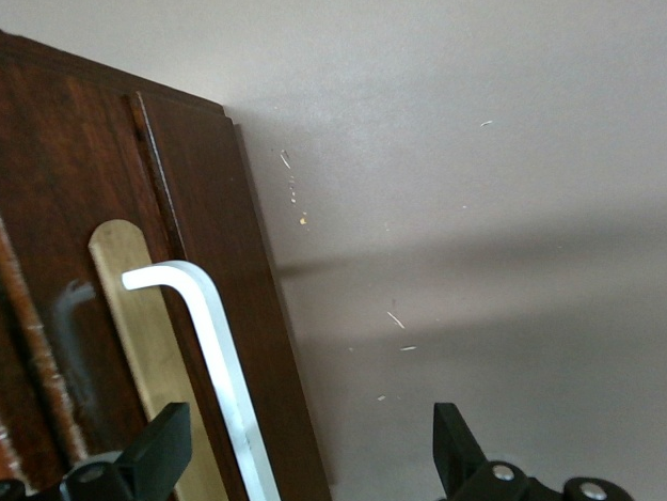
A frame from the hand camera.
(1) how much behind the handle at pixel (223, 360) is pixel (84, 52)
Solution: 148 mm
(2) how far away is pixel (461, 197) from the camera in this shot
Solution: 280 mm
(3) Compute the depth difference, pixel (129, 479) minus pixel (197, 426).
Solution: -73 mm
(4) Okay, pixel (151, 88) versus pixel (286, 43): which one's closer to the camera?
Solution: Pixel (151, 88)
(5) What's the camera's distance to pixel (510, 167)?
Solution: 270 mm
